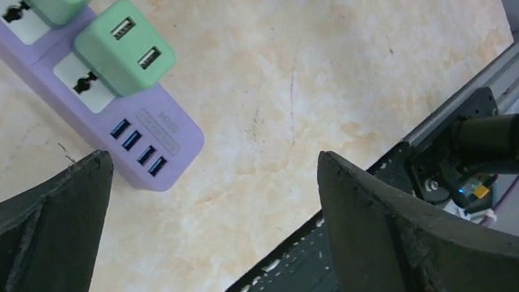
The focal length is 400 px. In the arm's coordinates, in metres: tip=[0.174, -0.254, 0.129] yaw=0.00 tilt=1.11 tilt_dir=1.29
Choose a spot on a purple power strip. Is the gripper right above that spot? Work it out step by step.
Purple power strip: at (138, 125)
Where the gripper would land: (136, 166)
Gap right in the image ≈ 0.000 m
Gap up in the image ≈ 0.023 m
Image right, in the arm's axes = (cos(yaw), sin(yaw)) = (cos(0.00), sin(0.00)) = (1.000, 0.000)
Image up, in the arm's axes = (-sin(yaw), cos(yaw)) = (0.000, 1.000)
Move = gap right × image right + gap up × image up = 0.000 × (1.000, 0.000) + 0.023 × (0.000, 1.000) = (0.000, 0.023) m
Target = tip + move = (0.174, -0.254) + (0.000, 0.023) = (0.174, -0.231) m
Distance to move = √(0.000² + 0.023²) = 0.023 m
Lined up (within 0.02 m)? 0.023 ≥ 0.02, so no
